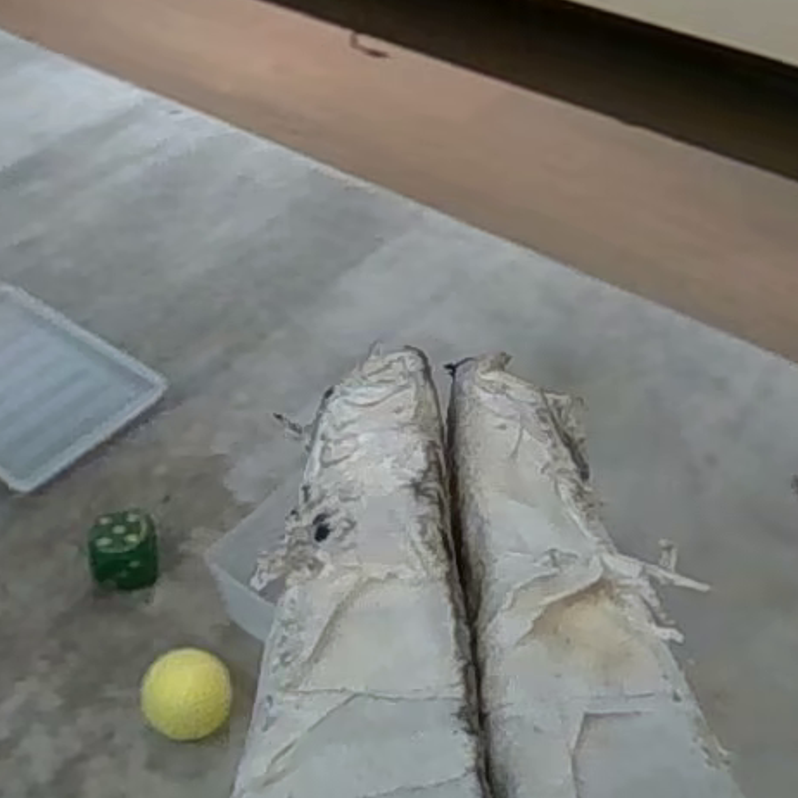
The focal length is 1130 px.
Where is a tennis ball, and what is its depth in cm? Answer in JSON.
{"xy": [182, 684], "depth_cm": 79.2}
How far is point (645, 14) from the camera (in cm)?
137.7
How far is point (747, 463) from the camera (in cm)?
99.8
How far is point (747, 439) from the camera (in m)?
1.019
